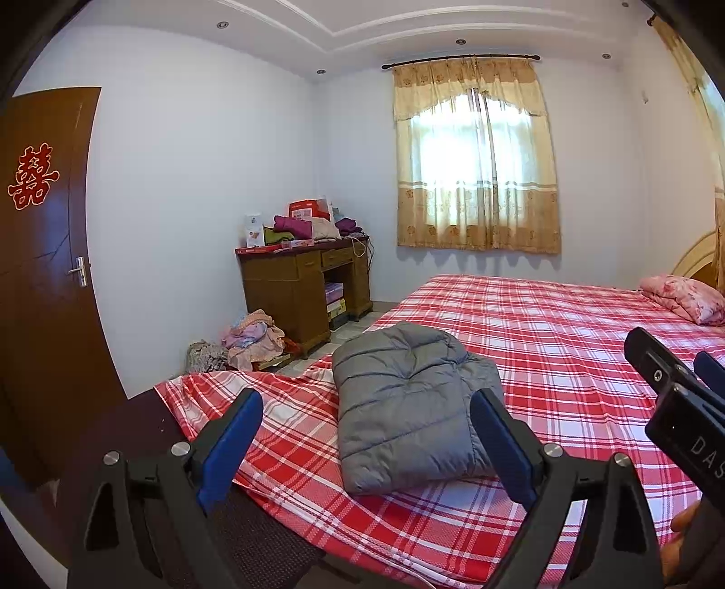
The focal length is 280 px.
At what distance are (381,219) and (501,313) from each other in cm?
196.5

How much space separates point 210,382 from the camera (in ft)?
1.85

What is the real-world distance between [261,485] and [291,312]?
1692mm

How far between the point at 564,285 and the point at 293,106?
281.8 cm

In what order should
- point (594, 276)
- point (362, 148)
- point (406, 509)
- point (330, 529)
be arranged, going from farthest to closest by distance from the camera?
1. point (362, 148)
2. point (594, 276)
3. point (406, 509)
4. point (330, 529)

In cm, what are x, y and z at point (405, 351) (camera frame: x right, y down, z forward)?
(7.5, 7.3, 49.6)

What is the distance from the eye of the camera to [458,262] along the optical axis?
2446 mm

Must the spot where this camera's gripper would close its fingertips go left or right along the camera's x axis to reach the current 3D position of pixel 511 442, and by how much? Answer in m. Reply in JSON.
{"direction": "right", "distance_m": 0.051}

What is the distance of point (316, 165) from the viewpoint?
2.65 meters

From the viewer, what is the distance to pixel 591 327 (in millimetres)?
724

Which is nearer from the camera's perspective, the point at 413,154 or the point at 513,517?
the point at 513,517

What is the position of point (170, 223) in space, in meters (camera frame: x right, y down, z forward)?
(-1.269, -0.576, 1.432)

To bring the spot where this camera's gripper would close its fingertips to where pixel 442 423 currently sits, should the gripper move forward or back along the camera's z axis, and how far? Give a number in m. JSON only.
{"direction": "forward", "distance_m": 0.199}

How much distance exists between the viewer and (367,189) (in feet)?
8.51

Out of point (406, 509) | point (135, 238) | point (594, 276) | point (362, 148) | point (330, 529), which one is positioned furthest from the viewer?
point (362, 148)

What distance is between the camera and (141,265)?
4.243 ft

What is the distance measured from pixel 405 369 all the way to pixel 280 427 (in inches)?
9.17

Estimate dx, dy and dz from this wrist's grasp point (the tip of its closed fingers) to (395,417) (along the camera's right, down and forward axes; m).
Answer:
(0.041, 0.106, 0.218)

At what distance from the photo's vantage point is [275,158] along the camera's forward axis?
2159 millimetres

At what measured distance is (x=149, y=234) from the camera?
131.2cm

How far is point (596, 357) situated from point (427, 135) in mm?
2330

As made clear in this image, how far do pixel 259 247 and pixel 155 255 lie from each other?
77.9cm

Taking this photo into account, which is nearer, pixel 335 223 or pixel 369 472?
pixel 369 472

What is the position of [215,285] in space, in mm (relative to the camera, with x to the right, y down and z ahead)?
(-1097, -191, 1842)

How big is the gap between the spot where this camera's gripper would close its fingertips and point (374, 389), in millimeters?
281

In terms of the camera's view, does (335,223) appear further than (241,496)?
Yes

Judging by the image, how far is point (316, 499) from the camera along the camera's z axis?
0.953 ft
